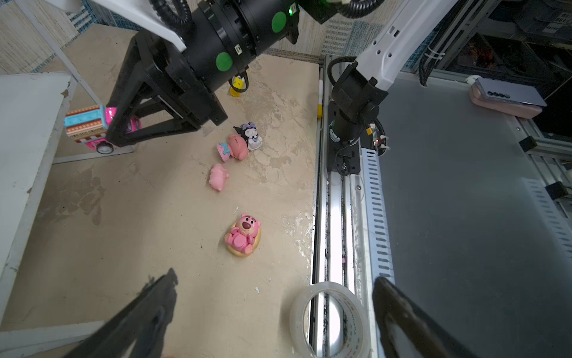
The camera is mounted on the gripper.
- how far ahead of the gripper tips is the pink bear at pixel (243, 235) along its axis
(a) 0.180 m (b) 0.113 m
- a
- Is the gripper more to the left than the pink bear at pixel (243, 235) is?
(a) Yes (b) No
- b
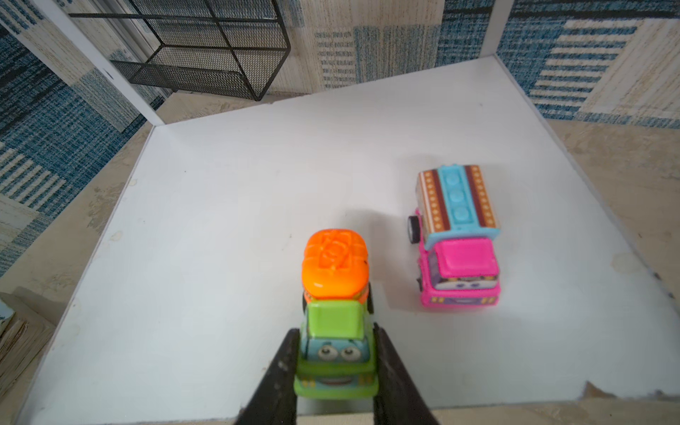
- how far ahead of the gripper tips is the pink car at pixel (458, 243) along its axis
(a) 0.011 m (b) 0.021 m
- a
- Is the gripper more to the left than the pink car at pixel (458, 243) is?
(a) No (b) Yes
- b
